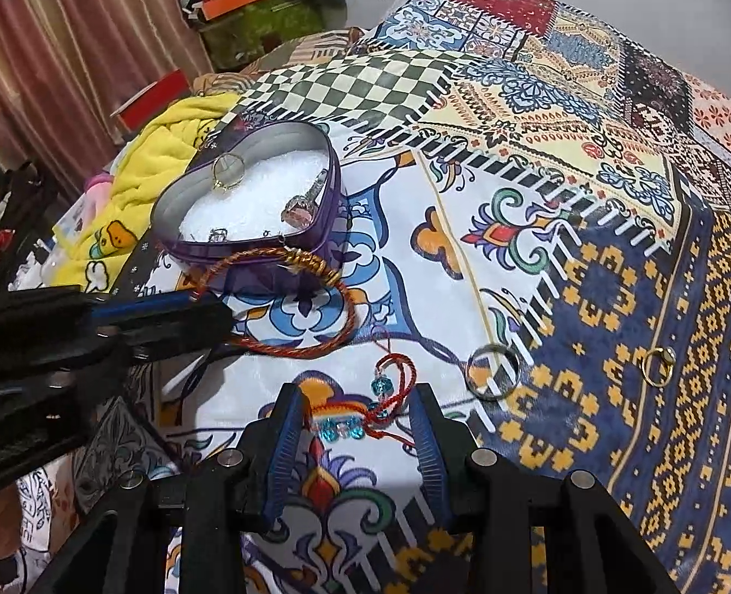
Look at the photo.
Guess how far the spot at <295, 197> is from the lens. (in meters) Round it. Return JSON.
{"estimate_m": 0.14}
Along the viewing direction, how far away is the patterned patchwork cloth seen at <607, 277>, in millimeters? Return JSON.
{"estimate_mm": 130}
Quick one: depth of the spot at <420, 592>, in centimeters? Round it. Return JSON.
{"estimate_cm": 8}
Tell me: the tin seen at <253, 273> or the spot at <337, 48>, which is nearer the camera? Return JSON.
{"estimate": "tin seen at <253, 273>"}
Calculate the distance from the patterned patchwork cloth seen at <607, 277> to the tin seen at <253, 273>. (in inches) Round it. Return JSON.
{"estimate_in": 6}
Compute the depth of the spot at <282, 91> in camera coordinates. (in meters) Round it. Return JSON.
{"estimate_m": 0.23}
